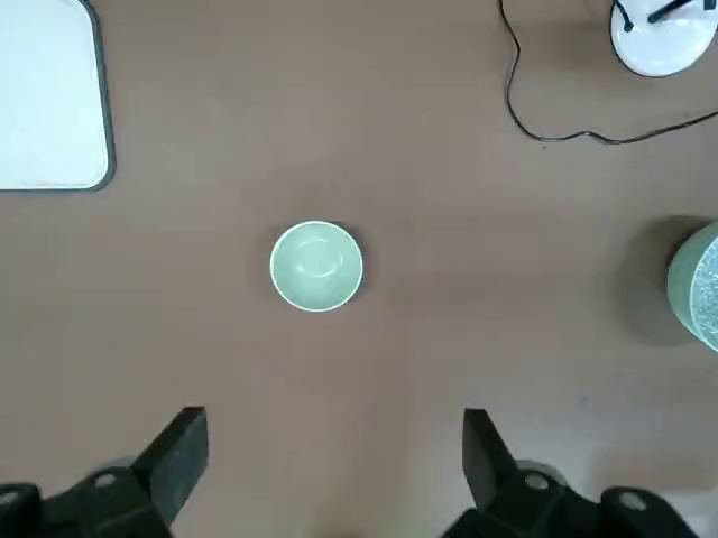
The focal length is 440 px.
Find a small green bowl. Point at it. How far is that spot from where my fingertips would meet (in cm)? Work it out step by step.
Where the fingertips would meet: at (337, 416), depth: about 15.6 cm
Small green bowl: at (315, 260), depth: about 59.8 cm
Forward = object depth - fingertip depth = 59.8 - 15.6 = 44.2 cm
Right of the fingertips: about -5.3 cm
Down from the fingertips: about -7.1 cm
Straight-line distance = sqrt(forward^2 + right^2 + down^2) = sqrt(44.2^2 + (-5.3)^2 + (-7.1)^2) = 45.1 cm
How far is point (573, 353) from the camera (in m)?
0.662
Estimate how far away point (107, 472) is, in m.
0.097
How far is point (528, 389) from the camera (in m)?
0.671
